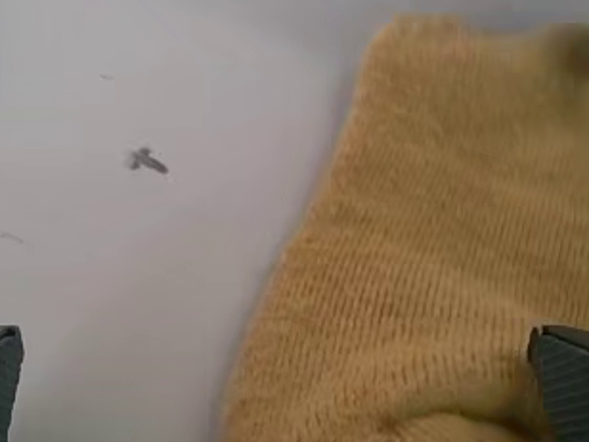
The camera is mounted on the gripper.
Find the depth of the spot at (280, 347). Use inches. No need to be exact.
4 in.
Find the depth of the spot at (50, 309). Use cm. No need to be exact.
12 cm.
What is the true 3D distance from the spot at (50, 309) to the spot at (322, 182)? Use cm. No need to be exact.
6 cm.
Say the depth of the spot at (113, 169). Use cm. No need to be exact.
15 cm.
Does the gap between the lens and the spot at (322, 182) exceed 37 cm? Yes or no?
No.
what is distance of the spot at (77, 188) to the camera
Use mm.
143 mm.
